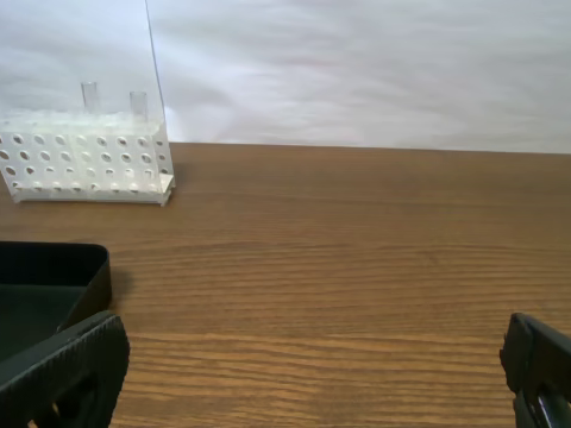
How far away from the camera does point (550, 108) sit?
57.2cm

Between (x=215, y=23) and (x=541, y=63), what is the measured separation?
18.43 inches

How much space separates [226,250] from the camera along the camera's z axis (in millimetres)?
400

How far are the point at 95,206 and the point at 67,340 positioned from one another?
427 millimetres

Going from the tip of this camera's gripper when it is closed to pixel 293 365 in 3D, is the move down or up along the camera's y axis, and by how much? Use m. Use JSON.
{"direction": "down", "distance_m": 0.082}

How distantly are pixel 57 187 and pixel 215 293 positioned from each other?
0.26 m

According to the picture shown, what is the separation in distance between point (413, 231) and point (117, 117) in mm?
362

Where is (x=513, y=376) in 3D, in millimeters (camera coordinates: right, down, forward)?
(53, 38, 85)

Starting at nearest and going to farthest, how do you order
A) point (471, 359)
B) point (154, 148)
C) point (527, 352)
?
point (527, 352)
point (471, 359)
point (154, 148)

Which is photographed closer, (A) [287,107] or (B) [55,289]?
(B) [55,289]

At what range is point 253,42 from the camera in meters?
0.55

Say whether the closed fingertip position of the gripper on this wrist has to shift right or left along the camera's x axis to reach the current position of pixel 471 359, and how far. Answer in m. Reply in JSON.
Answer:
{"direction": "right", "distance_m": 0.135}

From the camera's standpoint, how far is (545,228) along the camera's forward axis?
1.420 ft

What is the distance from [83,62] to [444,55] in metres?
0.51

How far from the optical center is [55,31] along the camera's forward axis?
1.811ft

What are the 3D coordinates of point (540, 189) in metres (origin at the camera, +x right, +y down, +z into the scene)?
(0.356, -0.034, 0.513)

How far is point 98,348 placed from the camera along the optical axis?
0.09m

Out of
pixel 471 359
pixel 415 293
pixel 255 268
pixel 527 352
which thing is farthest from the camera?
pixel 255 268

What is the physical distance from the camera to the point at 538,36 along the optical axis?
517 mm

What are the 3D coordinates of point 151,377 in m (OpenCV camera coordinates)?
(-0.093, 0.115, 0.278)

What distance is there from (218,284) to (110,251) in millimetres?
123

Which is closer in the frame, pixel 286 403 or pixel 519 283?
pixel 286 403

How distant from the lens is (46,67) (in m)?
0.58

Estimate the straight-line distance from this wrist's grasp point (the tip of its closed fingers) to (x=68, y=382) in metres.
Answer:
0.05

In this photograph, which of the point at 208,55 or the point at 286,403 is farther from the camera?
the point at 208,55

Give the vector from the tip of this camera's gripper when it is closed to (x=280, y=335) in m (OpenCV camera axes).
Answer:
(-0.012, 0.067, 0.211)

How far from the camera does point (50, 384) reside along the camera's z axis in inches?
2.90
